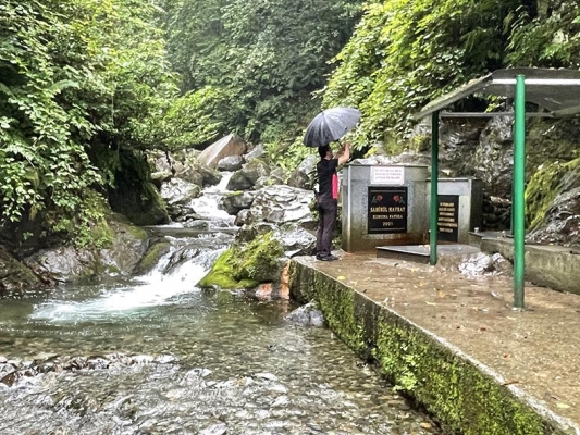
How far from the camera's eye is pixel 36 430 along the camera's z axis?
4.01 meters

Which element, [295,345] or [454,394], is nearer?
[454,394]

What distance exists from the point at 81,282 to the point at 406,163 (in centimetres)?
649

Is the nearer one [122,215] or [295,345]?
[295,345]

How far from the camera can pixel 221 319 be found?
7.48m

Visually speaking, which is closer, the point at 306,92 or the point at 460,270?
the point at 460,270

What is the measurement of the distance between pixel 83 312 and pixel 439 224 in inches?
235

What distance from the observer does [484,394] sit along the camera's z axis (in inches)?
126

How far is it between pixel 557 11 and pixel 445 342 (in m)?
7.72

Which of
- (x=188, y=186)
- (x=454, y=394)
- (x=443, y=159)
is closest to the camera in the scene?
(x=454, y=394)

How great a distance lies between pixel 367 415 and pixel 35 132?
8263 millimetres

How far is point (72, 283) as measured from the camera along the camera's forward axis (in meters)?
10.2

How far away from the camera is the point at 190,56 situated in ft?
112

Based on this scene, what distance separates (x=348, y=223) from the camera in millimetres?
9299

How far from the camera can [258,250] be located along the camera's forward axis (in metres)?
9.75

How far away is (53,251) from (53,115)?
2.68m

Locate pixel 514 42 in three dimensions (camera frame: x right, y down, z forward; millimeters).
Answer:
(3956, -3082, 9545)

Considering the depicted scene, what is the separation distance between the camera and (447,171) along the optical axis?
431 inches

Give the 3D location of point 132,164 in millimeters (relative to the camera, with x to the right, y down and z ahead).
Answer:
(-4205, -1406, 14314)

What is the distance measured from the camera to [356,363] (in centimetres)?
534

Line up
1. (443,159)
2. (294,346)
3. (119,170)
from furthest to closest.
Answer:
(119,170) → (443,159) → (294,346)

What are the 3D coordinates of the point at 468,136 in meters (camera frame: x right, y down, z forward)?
(3.70, -1.68, 11.20)

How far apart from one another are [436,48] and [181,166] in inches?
681
